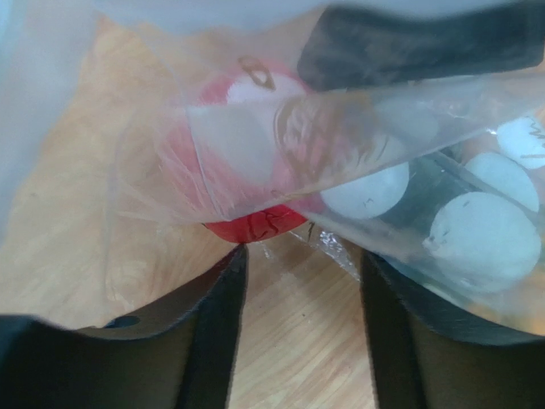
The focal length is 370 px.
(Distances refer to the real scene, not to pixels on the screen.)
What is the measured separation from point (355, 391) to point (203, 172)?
144 mm

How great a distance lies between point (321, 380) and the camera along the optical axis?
194 mm

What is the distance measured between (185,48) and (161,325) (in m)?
0.141

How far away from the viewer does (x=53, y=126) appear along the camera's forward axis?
159 millimetres

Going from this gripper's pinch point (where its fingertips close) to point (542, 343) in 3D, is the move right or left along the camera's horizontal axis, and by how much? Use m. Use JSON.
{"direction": "right", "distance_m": 0.016}

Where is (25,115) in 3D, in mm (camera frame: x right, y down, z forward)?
(-98, -36, 156)

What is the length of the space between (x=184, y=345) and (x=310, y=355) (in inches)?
5.43

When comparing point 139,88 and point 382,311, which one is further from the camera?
point 139,88

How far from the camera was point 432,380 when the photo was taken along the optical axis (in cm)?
6.0

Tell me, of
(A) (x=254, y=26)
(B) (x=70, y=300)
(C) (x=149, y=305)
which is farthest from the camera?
(A) (x=254, y=26)

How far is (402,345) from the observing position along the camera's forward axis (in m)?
0.078

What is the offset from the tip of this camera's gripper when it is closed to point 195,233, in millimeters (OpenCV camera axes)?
(-48, -7, 27)

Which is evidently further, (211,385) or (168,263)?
(168,263)

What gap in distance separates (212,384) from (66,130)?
124mm

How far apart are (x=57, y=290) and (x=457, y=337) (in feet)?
0.512

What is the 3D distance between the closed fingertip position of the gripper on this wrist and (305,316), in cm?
5.7

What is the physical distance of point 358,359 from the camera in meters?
0.201

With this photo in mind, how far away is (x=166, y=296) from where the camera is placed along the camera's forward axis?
9.5 cm

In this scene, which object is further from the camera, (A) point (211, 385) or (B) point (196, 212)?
(B) point (196, 212)

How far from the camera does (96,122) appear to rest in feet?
0.536

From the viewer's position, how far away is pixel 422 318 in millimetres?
76

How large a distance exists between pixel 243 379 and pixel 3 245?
4.68 inches

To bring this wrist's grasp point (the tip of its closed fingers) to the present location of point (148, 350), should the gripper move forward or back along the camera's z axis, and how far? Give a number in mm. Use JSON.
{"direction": "back", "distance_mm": 94}

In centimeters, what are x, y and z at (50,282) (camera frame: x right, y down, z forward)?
(-9.1, 3.2, 15.8)

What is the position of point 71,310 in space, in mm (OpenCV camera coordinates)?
(-84, 44, 161)

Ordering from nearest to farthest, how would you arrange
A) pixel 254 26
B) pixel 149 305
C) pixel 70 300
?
pixel 149 305 < pixel 70 300 < pixel 254 26

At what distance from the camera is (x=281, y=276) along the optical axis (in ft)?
0.614
